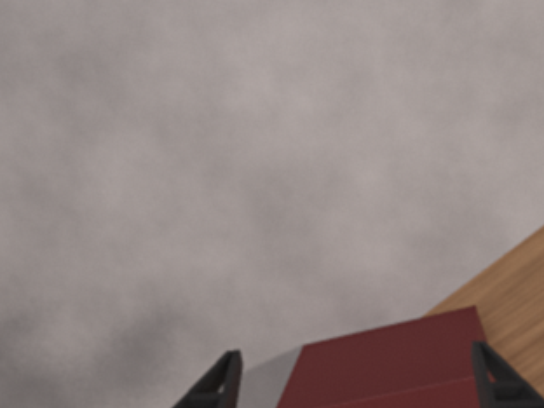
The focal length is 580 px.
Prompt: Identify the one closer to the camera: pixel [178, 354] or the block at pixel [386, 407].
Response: The block at pixel [386, 407]

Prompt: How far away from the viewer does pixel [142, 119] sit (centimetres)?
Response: About 31.6 cm

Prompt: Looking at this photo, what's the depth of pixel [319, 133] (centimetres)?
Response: About 29.0 cm

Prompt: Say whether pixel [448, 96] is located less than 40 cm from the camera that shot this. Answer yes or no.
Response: Yes

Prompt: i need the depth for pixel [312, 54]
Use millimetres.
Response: About 277 mm

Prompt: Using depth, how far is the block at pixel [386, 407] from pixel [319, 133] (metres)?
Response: About 0.134 m

